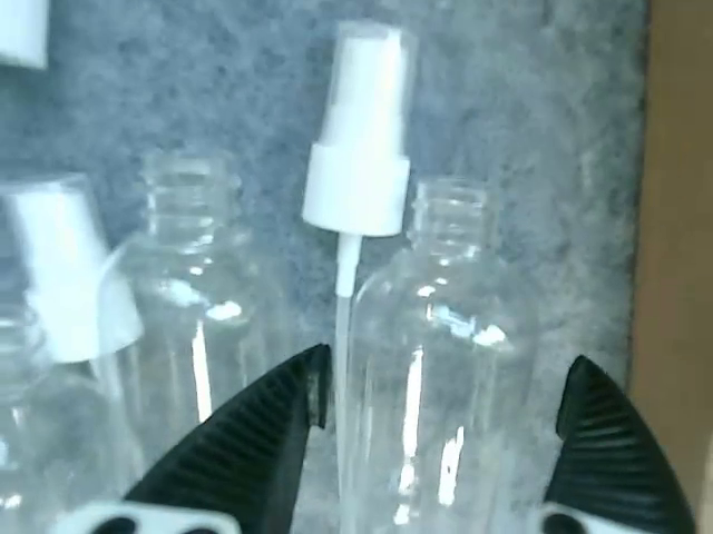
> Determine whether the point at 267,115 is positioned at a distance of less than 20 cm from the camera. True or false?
true
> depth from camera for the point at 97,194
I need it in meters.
0.126 m
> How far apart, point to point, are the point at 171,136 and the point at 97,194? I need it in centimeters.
2.4 cm
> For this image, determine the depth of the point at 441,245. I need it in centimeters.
13.0 cm
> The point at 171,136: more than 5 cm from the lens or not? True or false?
true
